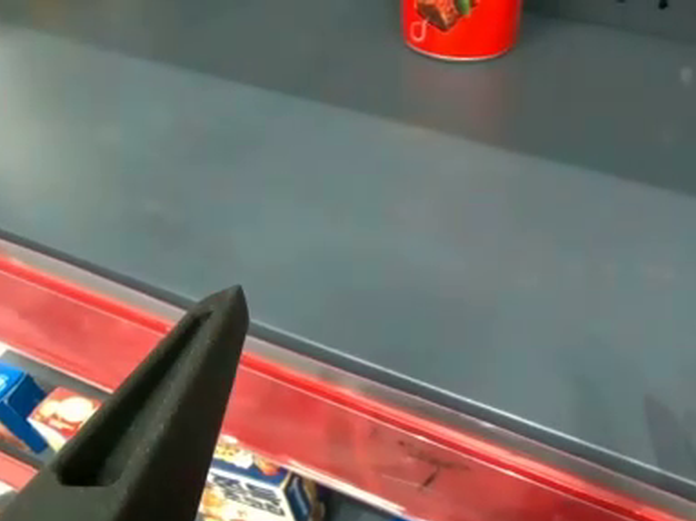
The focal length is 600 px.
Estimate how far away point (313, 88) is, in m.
0.274
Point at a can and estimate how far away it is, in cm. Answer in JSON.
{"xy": [458, 29], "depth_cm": 29.9}
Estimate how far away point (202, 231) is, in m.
0.212
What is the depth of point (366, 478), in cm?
18.7
